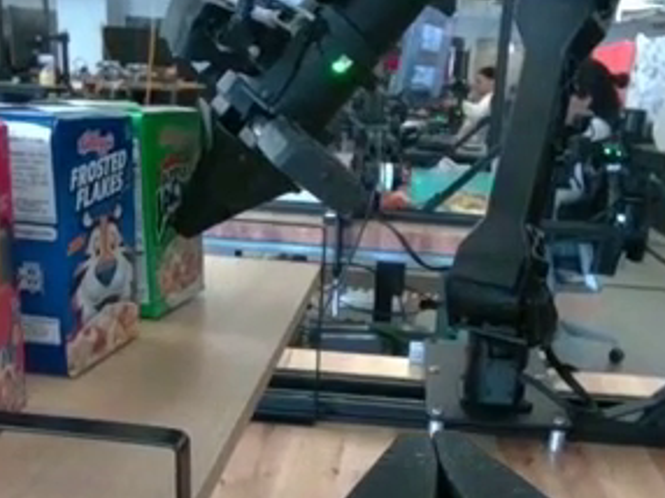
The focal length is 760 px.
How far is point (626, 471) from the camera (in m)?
0.63
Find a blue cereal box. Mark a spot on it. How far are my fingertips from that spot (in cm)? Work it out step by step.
Where the fingertips would meet: pixel (440, 468), depth ≈ 11.0 cm
Blue cereal box: pixel (73, 145), depth ≈ 34.1 cm
Forward = object depth - fingertip depth = 34.1 - 11.0 = 23.1 cm
Right of the fingertips ≈ -14.6 cm
Down from the fingertips ≈ -10.6 cm
Straight-line distance = sqrt(forward^2 + right^2 + down^2) = sqrt(23.1^2 + (-14.6)^2 + (-10.6)^2) = 29.3 cm
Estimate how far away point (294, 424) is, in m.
0.68
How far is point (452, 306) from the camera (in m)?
0.66
